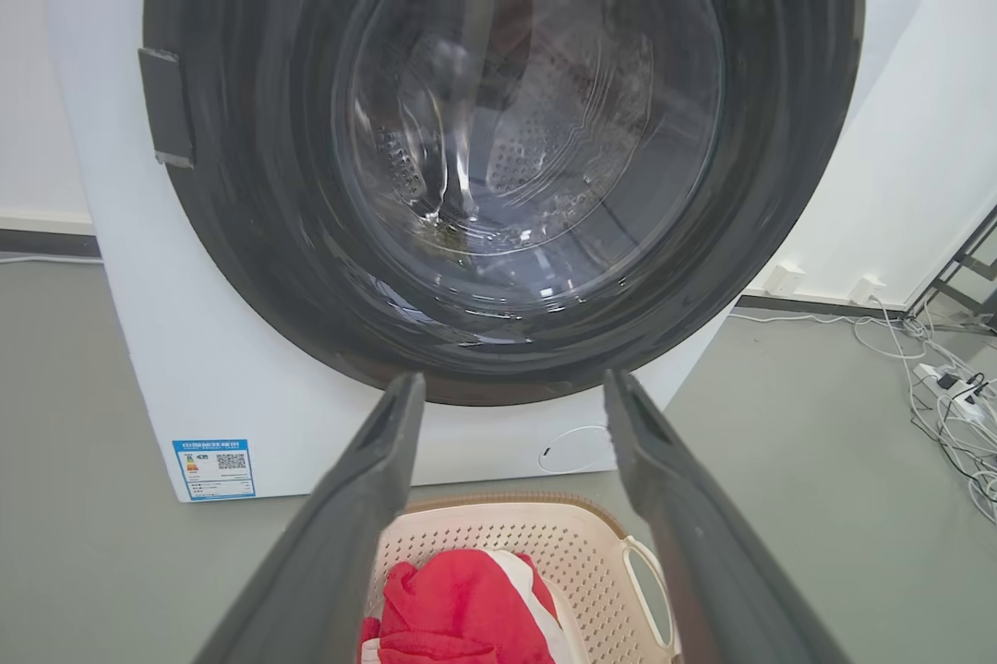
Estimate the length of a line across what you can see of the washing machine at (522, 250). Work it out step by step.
Real size ≈ 53.6 cm
Opposite edges: (102, 250), (773, 250)
Apparent size = 773 − 102 = 671 px
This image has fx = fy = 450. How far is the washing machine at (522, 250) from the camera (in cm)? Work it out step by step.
Depth = focal length × real size ÷ apparent size = 450 × 53.6 ÷ 671 = 35.9 cm
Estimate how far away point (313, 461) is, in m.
0.49
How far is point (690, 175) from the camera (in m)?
0.39
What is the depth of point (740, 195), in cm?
37.4
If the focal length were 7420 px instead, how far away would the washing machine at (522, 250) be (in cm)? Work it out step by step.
Depth = focal length × real size ÷ apparent size = 7420 × 53.6 ÷ 671 = 592.7 cm
